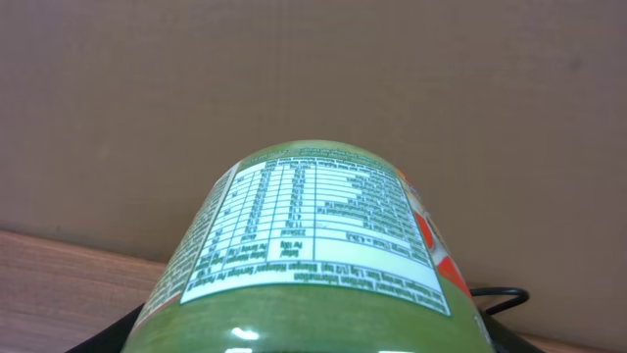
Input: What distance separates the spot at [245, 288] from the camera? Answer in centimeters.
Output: 5.2 centimeters.
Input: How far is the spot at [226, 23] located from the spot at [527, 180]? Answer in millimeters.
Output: 215 millimeters.
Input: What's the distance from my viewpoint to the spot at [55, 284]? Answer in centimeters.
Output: 27.7 centimeters.
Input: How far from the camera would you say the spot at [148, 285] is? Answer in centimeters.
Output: 28.2 centimeters.
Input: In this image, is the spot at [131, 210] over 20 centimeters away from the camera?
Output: Yes.
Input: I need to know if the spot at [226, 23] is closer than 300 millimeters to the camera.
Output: Yes.
